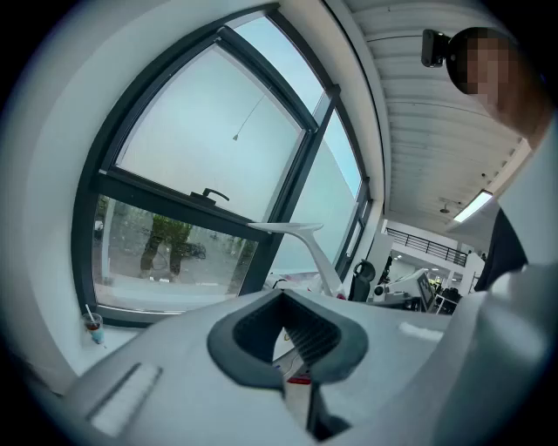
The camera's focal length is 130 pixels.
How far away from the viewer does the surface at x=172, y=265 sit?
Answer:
Roughly 21.2in.
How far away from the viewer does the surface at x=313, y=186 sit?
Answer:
Roughly 43.3in.
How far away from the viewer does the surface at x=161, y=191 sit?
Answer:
Roughly 14.8in.
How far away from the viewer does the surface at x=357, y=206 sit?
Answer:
Roughly 82.0in.
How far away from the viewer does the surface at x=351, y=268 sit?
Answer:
Roughly 107.0in.
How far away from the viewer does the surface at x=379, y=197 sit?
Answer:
Roughly 99.5in.
